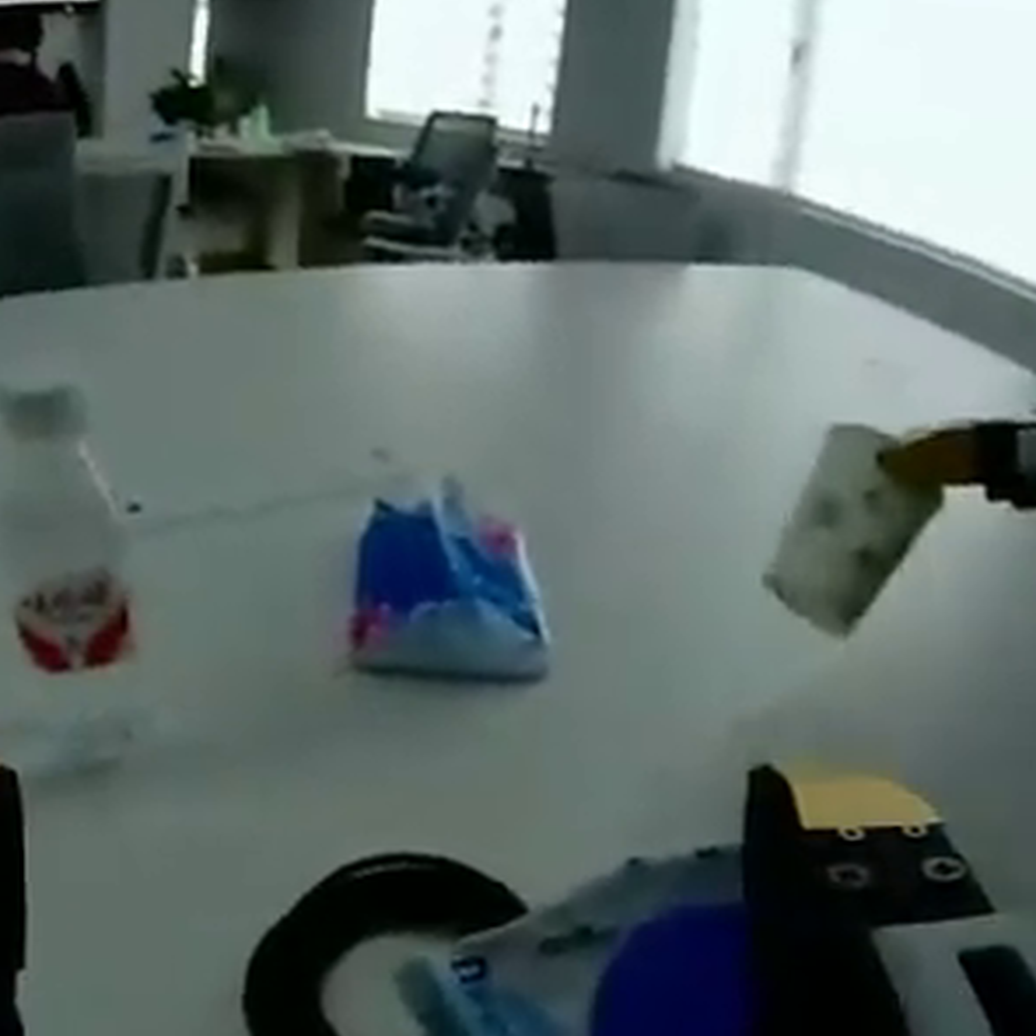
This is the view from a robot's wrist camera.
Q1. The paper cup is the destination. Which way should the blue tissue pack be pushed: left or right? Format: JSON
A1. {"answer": "right"}

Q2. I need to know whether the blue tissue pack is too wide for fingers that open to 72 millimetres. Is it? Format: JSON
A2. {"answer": true}

